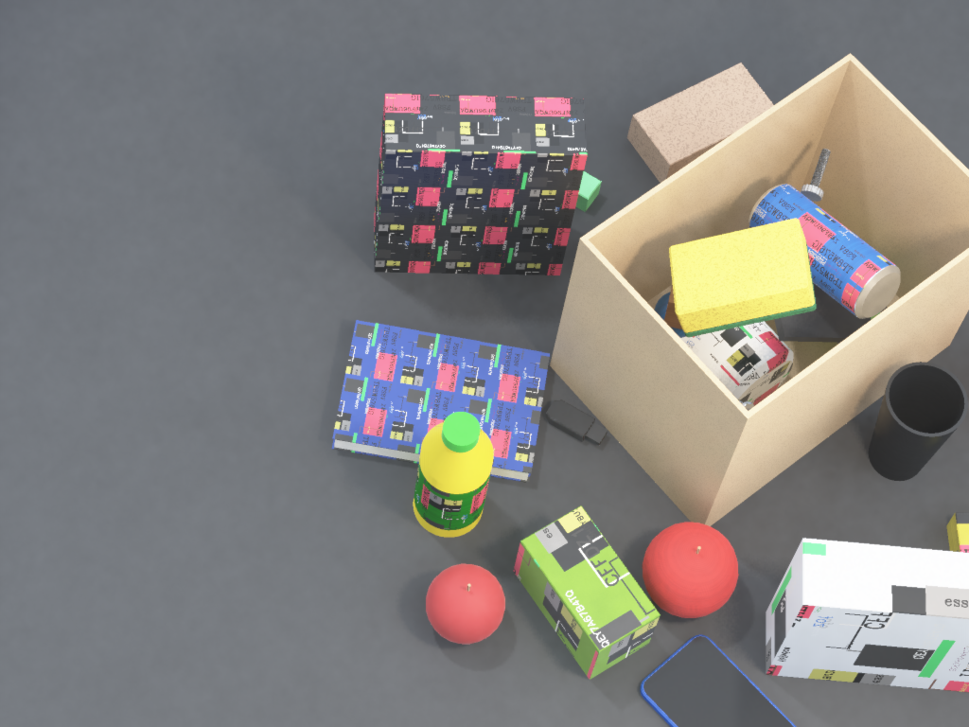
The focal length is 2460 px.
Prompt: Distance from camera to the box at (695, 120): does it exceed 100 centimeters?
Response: Yes

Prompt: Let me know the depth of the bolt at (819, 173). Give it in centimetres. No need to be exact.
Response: 210 centimeters

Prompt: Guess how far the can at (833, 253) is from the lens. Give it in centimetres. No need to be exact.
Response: 204 centimeters

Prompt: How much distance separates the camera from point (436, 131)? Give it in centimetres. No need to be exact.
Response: 201 centimeters

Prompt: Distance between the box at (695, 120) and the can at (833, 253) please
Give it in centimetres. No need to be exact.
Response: 25 centimeters

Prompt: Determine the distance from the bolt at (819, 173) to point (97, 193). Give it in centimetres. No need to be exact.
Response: 64 centimeters

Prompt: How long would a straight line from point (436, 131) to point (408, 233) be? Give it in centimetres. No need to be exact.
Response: 13 centimeters

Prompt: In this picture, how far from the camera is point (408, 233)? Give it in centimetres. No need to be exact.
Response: 212 centimeters

